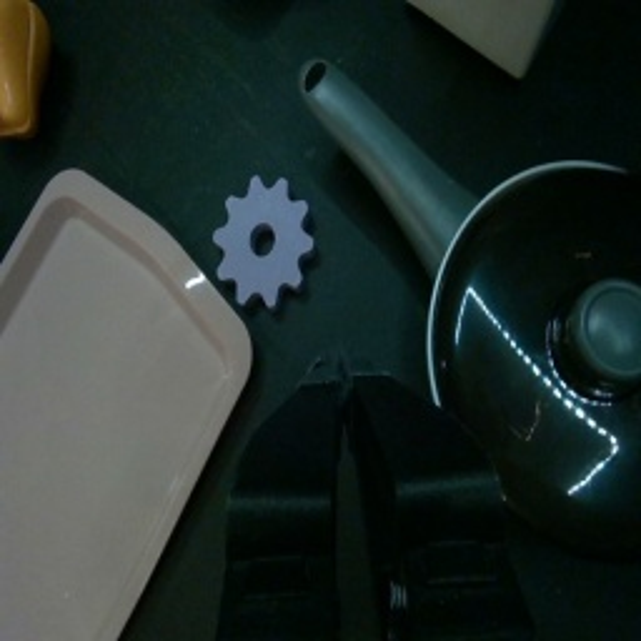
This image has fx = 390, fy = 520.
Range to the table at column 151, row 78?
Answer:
238 millimetres
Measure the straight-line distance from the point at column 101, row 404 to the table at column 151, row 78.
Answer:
148 millimetres
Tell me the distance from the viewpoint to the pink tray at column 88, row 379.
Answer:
214 millimetres
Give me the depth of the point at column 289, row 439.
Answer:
85 millimetres
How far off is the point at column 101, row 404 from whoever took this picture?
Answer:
211 millimetres
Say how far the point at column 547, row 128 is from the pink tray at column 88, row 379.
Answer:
261 millimetres
